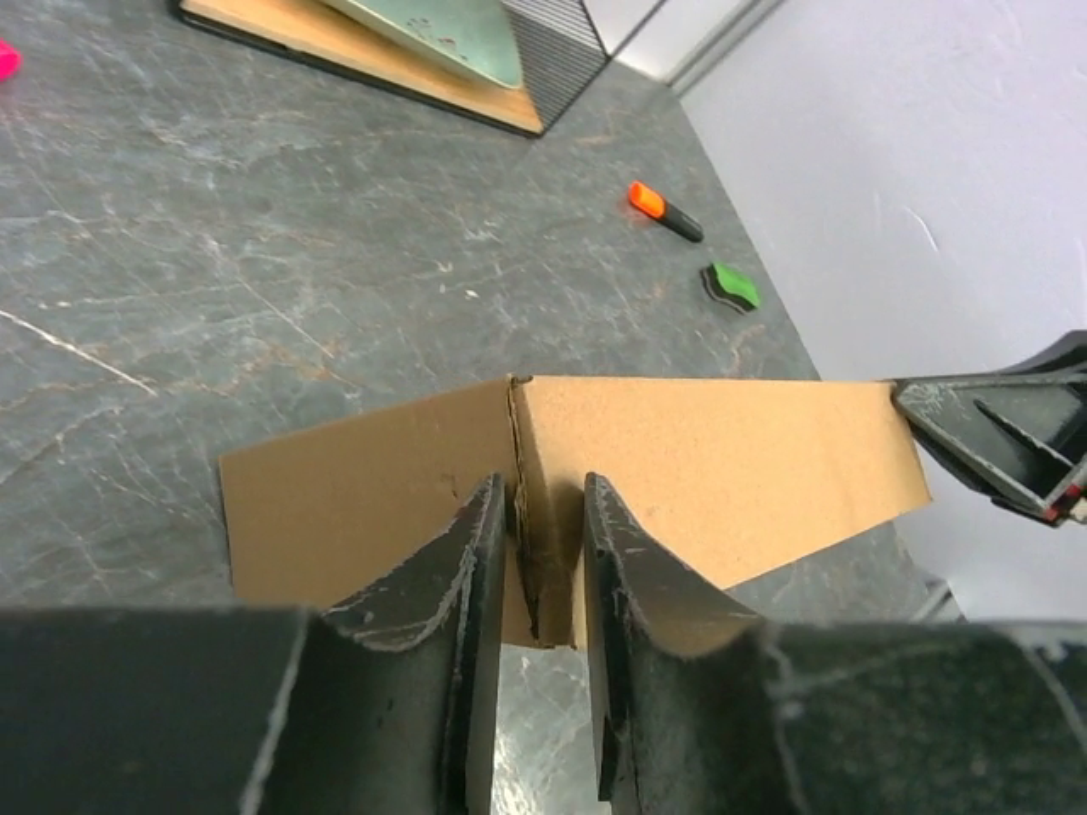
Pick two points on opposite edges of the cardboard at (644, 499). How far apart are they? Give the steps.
Real size ≈ 30.5 cm
Edge pixels: (229, 545), (920, 470)
Size in the image = √((920 − 229)² + (545 − 470)²) = 695 px
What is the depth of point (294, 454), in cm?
22.4
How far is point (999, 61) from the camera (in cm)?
67.6
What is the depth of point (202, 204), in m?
0.336
